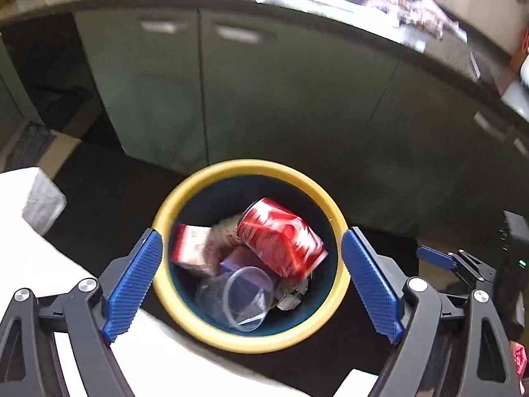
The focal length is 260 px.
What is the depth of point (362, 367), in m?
0.639
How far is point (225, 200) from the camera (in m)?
0.361
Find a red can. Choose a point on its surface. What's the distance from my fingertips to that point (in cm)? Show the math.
Where the fingertips would meet: at (248, 232), depth ≈ 13.1 cm
Red can: at (282, 240), depth ≈ 28.4 cm
Ahead = object depth - fingertip depth = 28.4 - 13.1 = 15.3 cm
Right of the fingertips ≈ 3.9 cm
Down from the fingertips ≈ 5.1 cm
Distance = √(ahead² + right² + down²) = √(15.3² + 3.9² + 5.1²) = 16.6 cm
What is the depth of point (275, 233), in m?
0.290
